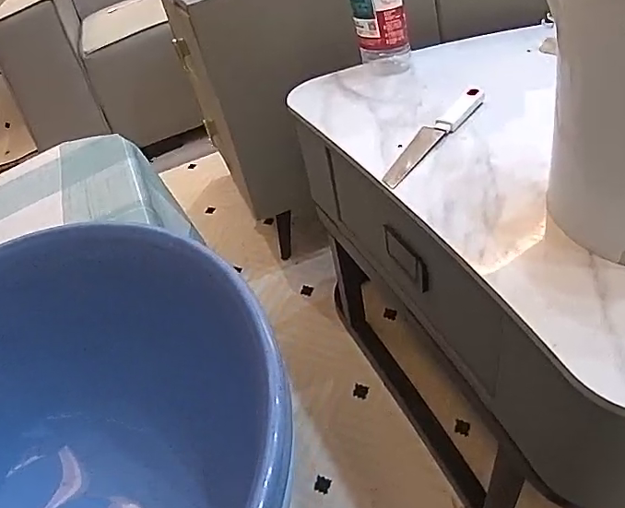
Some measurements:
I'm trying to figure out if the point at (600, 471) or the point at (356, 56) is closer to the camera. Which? point at (600, 471)
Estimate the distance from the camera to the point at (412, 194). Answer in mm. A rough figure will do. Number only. 485
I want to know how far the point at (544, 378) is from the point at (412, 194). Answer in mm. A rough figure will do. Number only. 198
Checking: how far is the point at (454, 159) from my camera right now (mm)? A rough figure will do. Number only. 522
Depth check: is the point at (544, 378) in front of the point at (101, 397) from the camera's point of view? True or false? false
